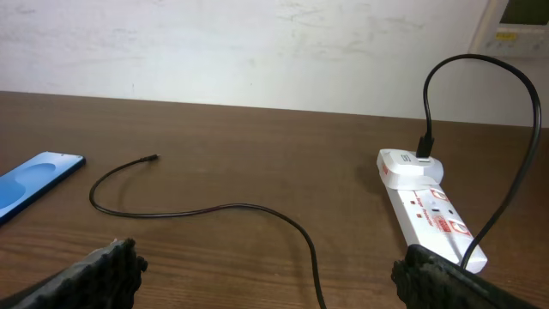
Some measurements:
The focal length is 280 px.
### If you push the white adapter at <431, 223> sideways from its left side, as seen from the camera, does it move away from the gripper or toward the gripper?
Away from the gripper

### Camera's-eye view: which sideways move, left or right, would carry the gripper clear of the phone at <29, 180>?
Right

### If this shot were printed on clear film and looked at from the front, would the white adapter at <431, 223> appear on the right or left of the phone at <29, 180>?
Right

